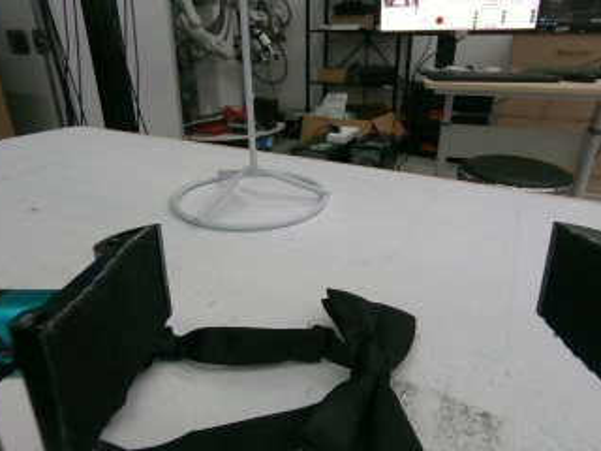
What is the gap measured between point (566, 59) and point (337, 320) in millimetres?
2275

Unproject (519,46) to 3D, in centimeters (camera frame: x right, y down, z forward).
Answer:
(114.2, -93.7, 209.1)

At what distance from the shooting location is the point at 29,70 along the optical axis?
213.7cm

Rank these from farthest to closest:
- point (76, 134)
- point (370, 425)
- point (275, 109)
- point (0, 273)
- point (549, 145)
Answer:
point (275, 109), point (549, 145), point (76, 134), point (0, 273), point (370, 425)

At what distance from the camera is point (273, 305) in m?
0.225

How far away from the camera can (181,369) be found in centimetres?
18.2

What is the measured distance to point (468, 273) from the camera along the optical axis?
0.838 ft

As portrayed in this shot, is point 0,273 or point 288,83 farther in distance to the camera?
point 288,83

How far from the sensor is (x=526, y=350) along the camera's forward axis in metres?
0.192

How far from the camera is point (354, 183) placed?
414 mm

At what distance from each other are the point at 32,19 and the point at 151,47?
1.991ft

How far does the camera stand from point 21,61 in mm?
2132

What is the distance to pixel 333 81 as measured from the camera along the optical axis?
3195 millimetres

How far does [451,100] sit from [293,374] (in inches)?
68.36

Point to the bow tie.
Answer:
(354, 361)

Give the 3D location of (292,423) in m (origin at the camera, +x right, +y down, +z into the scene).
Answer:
(-0.003, 0.073, 0.149)

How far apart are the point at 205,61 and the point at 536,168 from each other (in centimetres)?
277.8

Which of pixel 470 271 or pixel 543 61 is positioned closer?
pixel 470 271
